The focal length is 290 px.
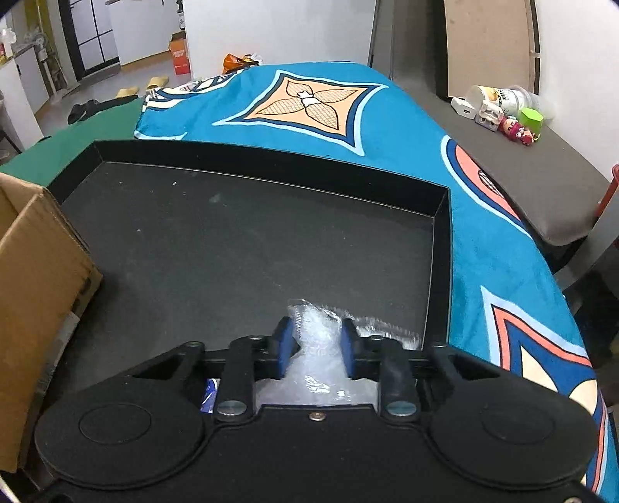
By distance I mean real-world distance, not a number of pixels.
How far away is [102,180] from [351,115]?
0.315 metres

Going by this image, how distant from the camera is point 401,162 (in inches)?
10.69

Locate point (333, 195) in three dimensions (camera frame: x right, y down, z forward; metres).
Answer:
(0.013, -0.050, 0.238)

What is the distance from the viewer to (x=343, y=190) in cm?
23.7

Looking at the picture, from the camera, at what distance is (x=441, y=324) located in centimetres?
15.0

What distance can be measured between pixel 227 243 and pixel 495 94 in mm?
543

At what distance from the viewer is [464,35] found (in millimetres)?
392

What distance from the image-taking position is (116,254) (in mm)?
204

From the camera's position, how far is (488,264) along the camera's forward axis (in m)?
0.199

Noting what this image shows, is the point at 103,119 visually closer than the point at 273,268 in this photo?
No

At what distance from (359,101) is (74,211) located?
382 millimetres

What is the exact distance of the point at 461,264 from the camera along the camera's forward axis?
0.201 meters

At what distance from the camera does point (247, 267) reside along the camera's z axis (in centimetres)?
19.9

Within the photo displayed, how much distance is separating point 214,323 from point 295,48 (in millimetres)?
1419

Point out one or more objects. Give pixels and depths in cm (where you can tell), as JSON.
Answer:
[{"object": "cardboard box", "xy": [35, 279]}, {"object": "crumpled clear plastic wrap", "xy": [317, 337]}, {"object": "black tray", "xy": [248, 248], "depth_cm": 20.8}]

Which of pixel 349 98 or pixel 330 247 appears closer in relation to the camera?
pixel 330 247

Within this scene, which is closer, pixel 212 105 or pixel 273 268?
pixel 273 268

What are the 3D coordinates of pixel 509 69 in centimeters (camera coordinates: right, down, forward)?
(45.1, -43.9, 45.7)
